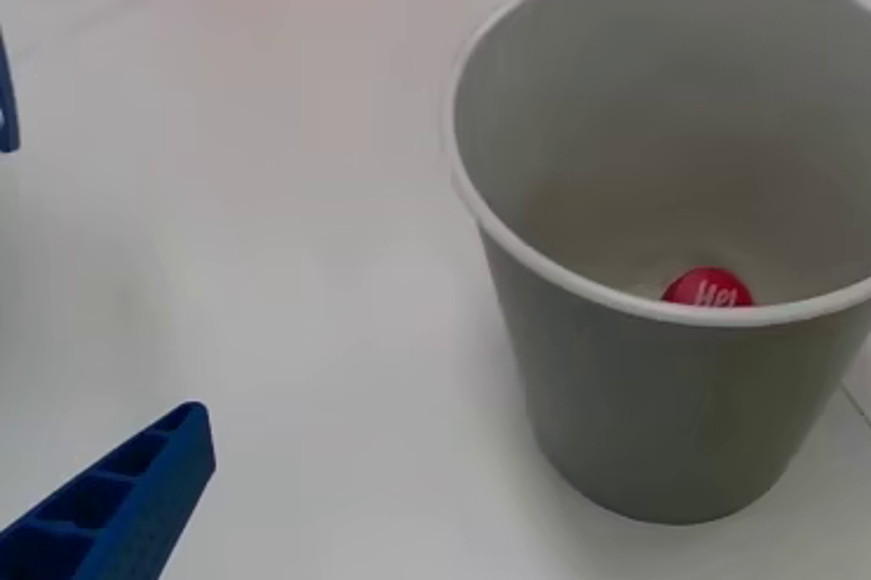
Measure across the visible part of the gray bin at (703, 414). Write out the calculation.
Physical size: about 19.3 cm
Edge pixels: (460, 67), (861, 345)
Apparent size = sqrt((861 - 460)^2 + (345 - 67)^2) = 488 px
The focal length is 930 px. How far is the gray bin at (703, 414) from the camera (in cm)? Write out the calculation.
Depth = focal length * physical size / apparent size = 930 * 19.3 / 488 = 36.8 cm
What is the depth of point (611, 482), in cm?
44.5
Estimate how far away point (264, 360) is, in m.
0.543
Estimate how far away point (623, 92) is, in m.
0.488
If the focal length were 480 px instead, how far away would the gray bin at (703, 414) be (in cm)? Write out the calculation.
Depth = focal length * physical size / apparent size = 480 * 19.3 / 488 = 19.0 cm
